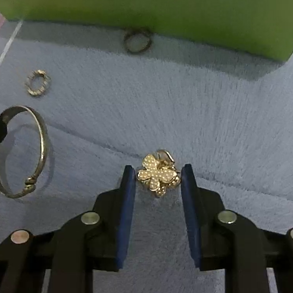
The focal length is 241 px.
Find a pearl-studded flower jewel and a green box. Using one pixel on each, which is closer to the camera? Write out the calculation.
Pearl-studded flower jewel: at (158, 178), depth ~ 11.9 cm
Green box: at (147, 1), depth ~ 14.2 cm
Depths: 11.9 < 14.2
Answer: pearl-studded flower jewel
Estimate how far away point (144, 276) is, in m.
0.130
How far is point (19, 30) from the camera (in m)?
0.204
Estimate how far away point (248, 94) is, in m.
0.157
